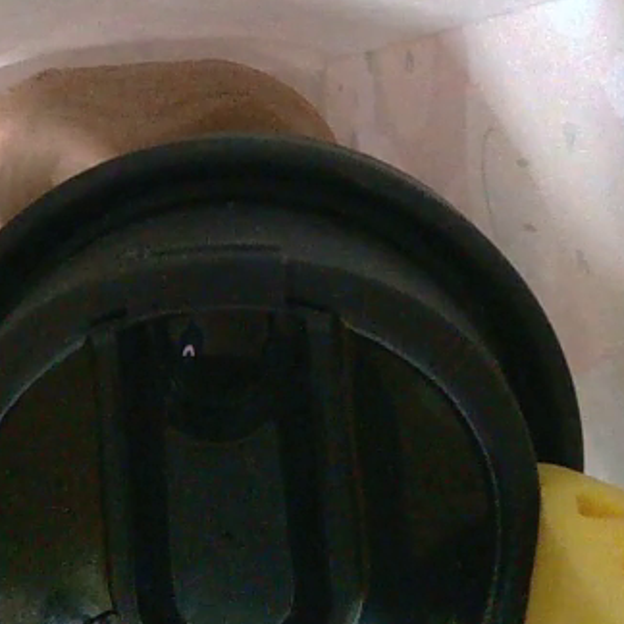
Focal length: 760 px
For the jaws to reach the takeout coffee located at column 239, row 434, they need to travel 0.0 centimeters right, 1.7 centimeters up and 0.5 centimeters back.
